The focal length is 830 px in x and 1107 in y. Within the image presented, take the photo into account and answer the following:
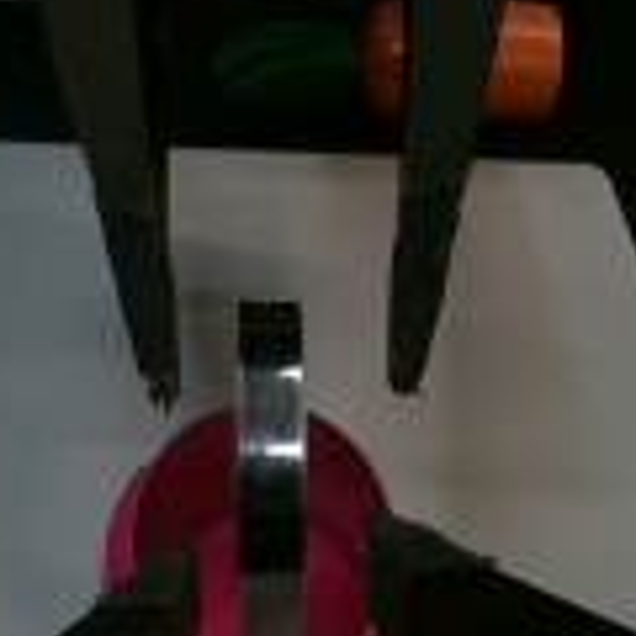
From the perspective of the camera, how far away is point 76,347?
0.829ft

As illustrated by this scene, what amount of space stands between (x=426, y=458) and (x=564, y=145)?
145 millimetres

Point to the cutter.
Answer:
(272, 484)

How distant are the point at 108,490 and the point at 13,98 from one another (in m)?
0.162

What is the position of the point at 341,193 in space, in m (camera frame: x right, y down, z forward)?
(0.008, -0.033, 0.308)

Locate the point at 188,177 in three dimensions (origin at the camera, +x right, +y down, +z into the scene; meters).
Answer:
(-0.048, -0.038, 0.306)

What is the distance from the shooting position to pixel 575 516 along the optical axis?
23.1 centimetres

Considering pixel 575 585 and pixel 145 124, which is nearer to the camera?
pixel 145 124

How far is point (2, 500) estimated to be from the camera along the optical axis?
21.7cm

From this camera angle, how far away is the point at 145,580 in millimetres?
115

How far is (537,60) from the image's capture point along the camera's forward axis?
1.059 feet

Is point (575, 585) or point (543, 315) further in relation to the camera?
point (543, 315)

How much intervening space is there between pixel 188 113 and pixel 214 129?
14 mm

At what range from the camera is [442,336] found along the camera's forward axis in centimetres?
26.8

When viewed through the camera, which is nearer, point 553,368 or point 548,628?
point 548,628

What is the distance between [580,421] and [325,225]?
10.0 centimetres

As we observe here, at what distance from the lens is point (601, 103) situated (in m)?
0.360

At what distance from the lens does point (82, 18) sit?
6.85 inches
